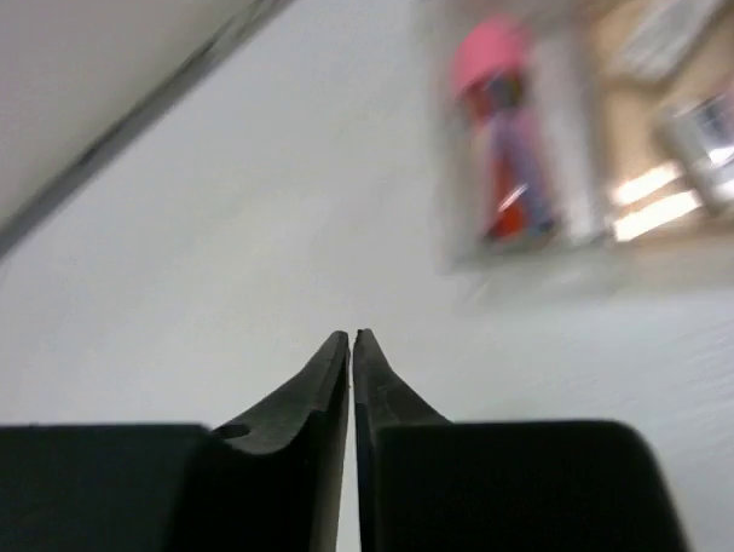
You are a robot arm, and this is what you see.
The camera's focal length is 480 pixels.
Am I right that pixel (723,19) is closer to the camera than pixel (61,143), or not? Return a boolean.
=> True
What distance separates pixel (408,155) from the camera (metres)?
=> 0.324m
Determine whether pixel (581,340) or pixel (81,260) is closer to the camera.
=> Pixel (581,340)
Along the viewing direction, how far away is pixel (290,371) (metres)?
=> 0.350m
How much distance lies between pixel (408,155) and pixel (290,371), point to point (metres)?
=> 0.175m
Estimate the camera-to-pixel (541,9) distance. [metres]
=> 0.284m
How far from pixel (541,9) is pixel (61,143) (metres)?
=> 0.533m
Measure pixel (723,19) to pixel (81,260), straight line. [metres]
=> 0.564m
